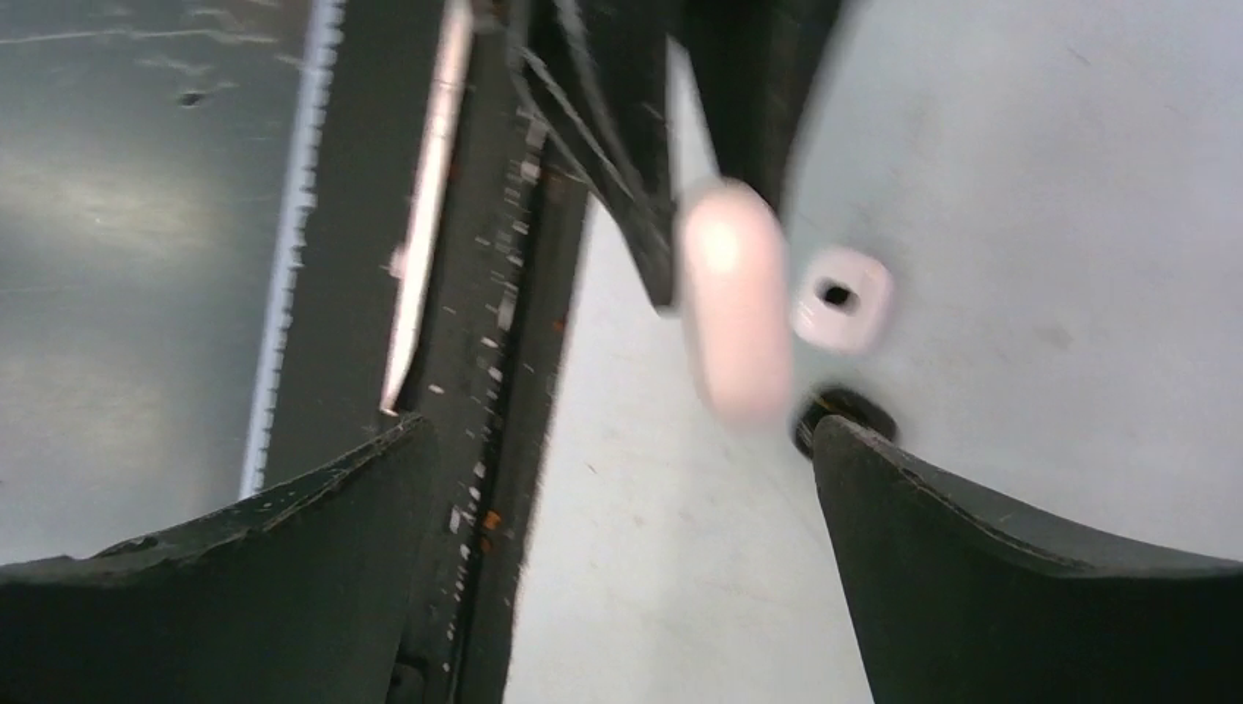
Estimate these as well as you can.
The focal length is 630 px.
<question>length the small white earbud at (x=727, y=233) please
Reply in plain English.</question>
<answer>I'd guess 6.4 cm.</answer>
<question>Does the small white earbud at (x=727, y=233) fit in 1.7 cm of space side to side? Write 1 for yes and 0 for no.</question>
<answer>0</answer>
